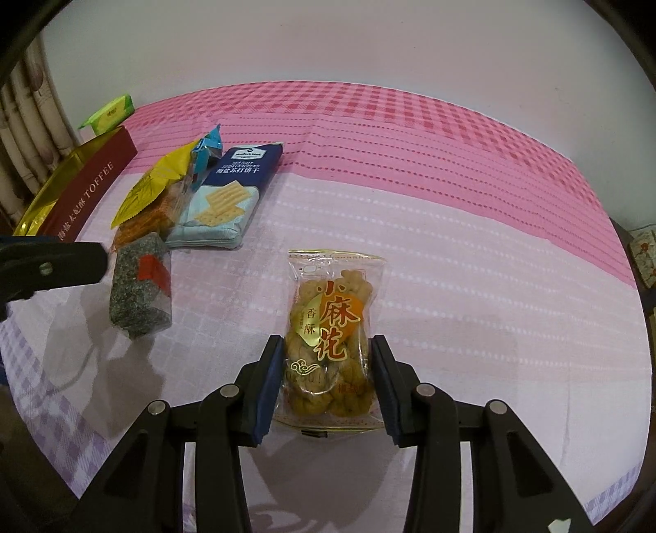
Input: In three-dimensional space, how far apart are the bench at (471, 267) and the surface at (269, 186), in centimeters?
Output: 16.3 centimeters
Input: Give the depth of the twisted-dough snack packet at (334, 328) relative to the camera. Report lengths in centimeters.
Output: 10.8 centimeters
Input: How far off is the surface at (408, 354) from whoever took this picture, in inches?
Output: 4.9 inches
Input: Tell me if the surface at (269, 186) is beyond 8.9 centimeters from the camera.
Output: Yes
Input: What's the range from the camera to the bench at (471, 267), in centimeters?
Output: 15.2 centimeters
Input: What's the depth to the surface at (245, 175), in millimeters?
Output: 175 millimeters
